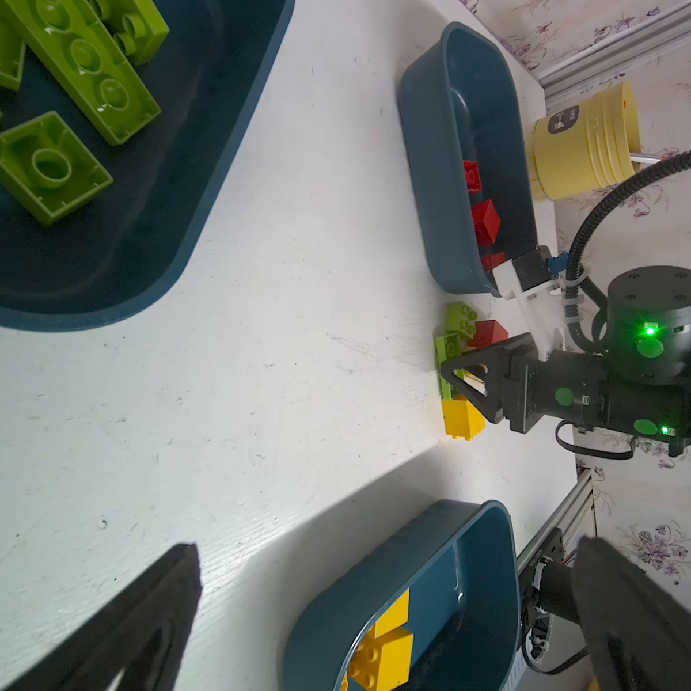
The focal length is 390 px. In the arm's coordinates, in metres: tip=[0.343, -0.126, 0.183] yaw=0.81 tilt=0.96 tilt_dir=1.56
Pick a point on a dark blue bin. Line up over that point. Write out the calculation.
Dark blue bin: pixel (439, 102)
Going straight down, the gripper lands at: (155, 470)
Gap right in the picture ≈ 0.188 m
Gap up in the picture ≈ 0.278 m
Picture right, in the arm's axes = (cos(yaw), sin(yaw)) = (cos(0.81), sin(0.81)) = (0.689, 0.724)
Picture up, in the arm's axes = (-sin(yaw), cos(yaw)) = (-0.724, 0.689)
Move = gap right * picture right + gap up * picture up = 0.188 * (0.689, 0.724) + 0.278 * (-0.724, 0.689) = (-0.072, 0.328) m
Goal = tip + move = (0.343, -0.126) + (-0.072, 0.328) = (0.271, 0.202) m
Distance to move = sqrt((-0.072)^2 + 0.328^2) = 0.336 m
Lined up already (within 0.02 m)? 0.336 >= 0.02, so no
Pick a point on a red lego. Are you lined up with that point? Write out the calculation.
Red lego: pixel (485, 217)
Going straight down, the gripper lands at: (155, 470)
Gap right in the picture ≈ 0.311 m
Gap up in the picture ≈ 0.226 m
Picture right, in the arm's axes = (cos(yaw), sin(yaw)) = (cos(0.81), sin(0.81)) = (0.689, 0.724)
Picture up, in the arm's axes = (-sin(yaw), cos(yaw)) = (-0.724, 0.689)
Move = gap right * picture right + gap up * picture up = 0.311 * (0.689, 0.724) + 0.226 * (-0.724, 0.689) = (0.051, 0.381) m
Goal = tip + move = (0.343, -0.126) + (0.051, 0.381) = (0.394, 0.255) m
Distance to move = sqrt(0.051^2 + 0.381^2) = 0.384 m
Lined up (within 0.02 m)? 0.384 >= 0.02, so no
